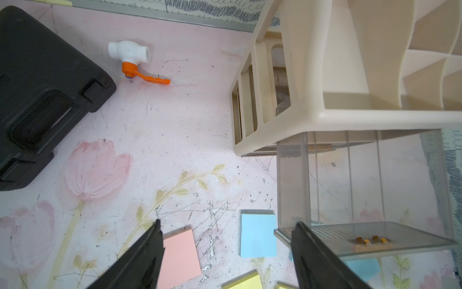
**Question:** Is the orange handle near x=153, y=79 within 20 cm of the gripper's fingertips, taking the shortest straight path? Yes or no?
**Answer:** no

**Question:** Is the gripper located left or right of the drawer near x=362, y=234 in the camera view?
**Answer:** left

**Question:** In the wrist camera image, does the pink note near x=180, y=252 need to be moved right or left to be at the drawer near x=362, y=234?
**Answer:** right

